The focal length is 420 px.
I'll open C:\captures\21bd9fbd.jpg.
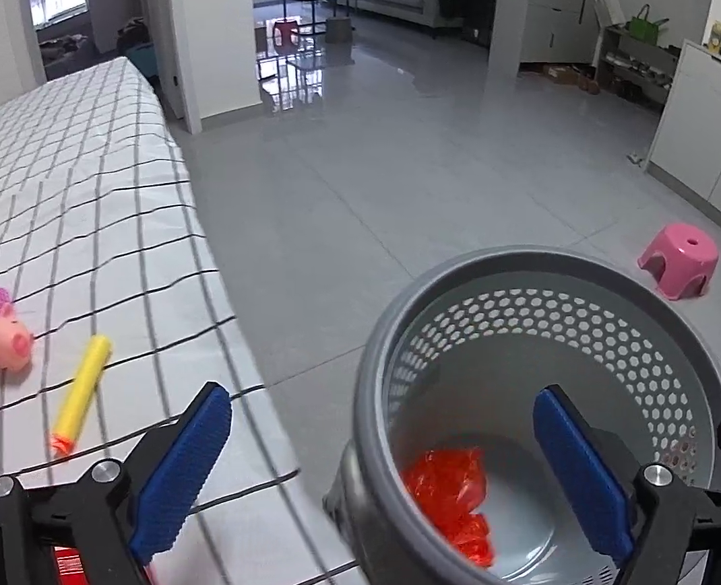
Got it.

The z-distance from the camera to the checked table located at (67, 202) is 1.0 feet.
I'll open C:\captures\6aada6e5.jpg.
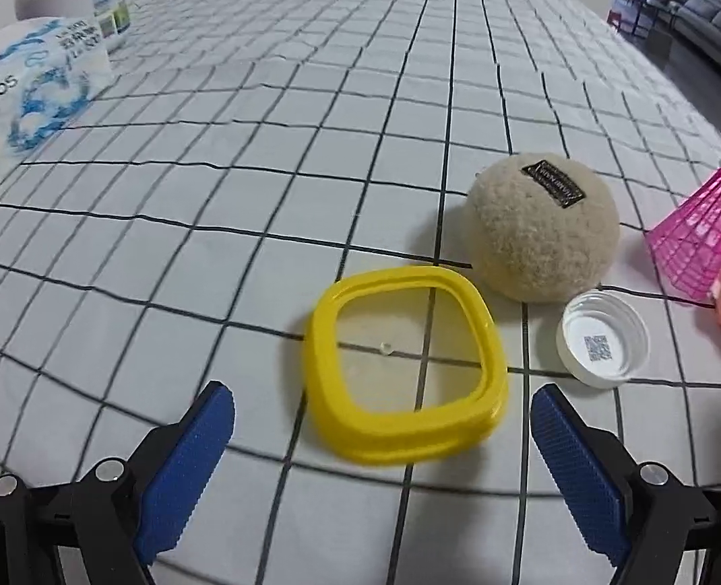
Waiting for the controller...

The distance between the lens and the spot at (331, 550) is 0.4 feet.
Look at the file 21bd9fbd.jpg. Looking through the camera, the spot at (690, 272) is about 3.7 feet away.
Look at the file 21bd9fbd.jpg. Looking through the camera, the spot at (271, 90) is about 8.2 feet away.
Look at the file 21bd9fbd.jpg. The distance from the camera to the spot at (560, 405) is 0.3 feet.
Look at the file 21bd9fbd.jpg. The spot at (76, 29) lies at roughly 11.8 feet from the camera.
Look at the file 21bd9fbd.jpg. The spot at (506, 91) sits 8.5 feet from the camera.
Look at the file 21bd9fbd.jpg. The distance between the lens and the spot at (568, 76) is 9.4 feet.
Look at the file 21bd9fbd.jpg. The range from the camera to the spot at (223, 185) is 5.5 feet.
